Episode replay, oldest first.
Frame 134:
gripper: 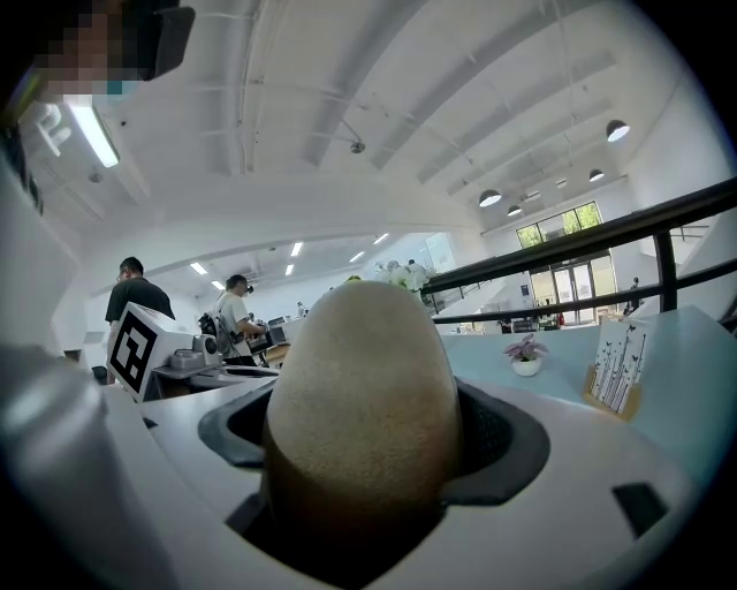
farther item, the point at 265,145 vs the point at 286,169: the point at 286,169
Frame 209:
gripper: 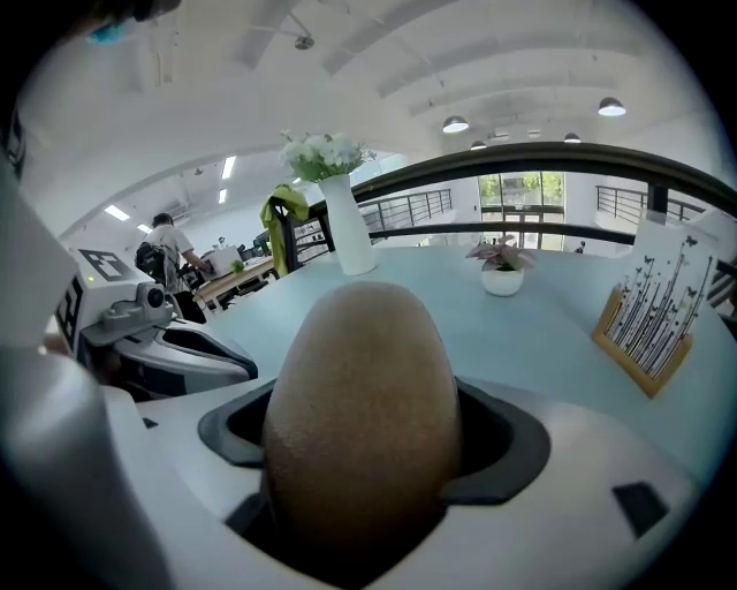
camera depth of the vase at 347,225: 0.39 metres
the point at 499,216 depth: 5.06 metres
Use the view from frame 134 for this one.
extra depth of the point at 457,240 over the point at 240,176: 2.92 metres
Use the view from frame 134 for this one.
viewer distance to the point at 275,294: 5.24 metres
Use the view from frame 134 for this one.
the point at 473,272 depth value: 0.66 metres
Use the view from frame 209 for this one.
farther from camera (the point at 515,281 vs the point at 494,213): the point at 494,213
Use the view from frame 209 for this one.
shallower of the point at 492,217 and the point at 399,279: the point at 399,279
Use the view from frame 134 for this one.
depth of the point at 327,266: 5.55 metres
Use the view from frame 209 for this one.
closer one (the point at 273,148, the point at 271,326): the point at 271,326
